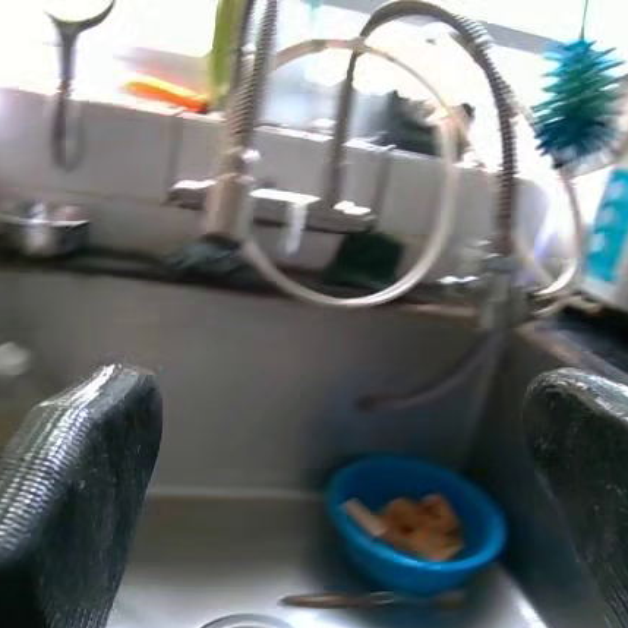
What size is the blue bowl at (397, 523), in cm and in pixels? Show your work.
Real span ≈ 15.9 cm
Endpoints: (328, 506), (501, 549)
Span in pixels = sqrt((501 - 328)^2 + (549 - 506)^2) = 178 px
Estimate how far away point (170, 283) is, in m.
0.507
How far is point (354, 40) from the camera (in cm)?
48.2
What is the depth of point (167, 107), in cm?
53.2
